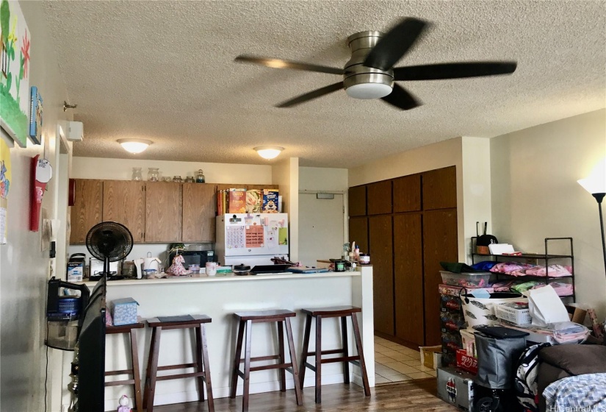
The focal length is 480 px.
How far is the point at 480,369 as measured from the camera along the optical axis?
3412mm

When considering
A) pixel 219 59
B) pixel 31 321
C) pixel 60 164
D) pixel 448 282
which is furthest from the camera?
pixel 448 282

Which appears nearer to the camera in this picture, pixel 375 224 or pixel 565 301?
pixel 565 301

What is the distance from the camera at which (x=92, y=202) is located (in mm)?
5699

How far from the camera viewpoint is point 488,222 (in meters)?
4.83

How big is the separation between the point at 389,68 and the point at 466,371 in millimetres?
2556

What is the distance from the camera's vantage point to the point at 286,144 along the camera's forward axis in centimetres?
523

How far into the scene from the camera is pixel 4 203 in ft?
4.42

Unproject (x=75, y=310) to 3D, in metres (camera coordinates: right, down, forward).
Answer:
(-1.12, 0.51, 2.35)

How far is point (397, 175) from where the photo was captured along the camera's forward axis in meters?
5.91

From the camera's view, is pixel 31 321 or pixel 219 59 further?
pixel 219 59

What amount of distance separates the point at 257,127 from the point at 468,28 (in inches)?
94.6

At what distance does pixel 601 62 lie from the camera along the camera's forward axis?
9.24ft

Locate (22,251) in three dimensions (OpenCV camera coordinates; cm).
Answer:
(-101, 16, 172)

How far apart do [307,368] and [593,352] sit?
2210mm

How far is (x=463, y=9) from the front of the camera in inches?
84.4

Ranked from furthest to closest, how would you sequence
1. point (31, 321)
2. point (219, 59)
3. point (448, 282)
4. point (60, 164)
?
point (448, 282)
point (60, 164)
point (219, 59)
point (31, 321)

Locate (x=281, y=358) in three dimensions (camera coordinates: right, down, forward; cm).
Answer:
(-18, 126, 394)

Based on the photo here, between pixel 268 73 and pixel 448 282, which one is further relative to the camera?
pixel 448 282

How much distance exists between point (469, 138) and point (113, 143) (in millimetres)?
3729

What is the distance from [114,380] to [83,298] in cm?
143

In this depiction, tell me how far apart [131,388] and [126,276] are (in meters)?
0.85

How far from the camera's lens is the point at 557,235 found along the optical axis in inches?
162
